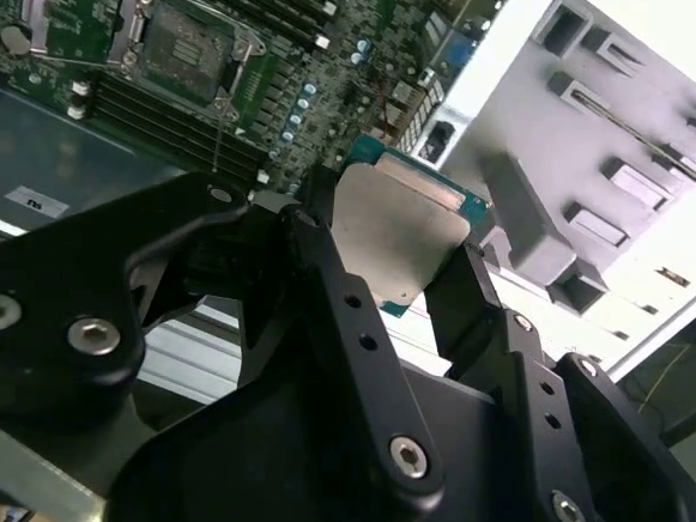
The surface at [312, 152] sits 15.1 inches from the camera.
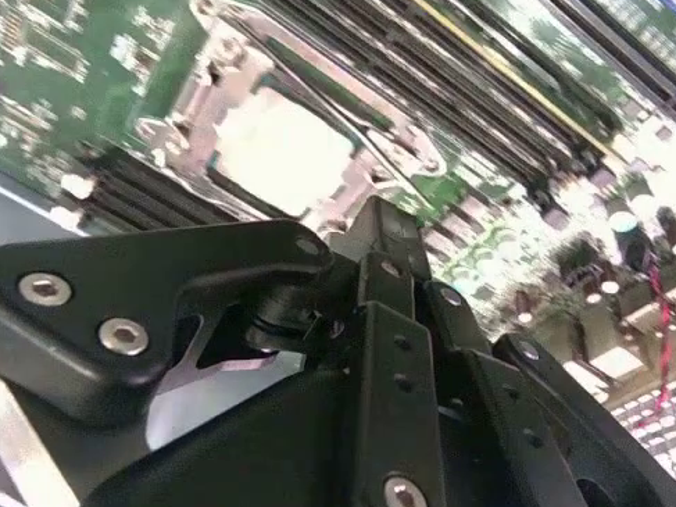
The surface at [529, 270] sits 9.0 inches from the camera.
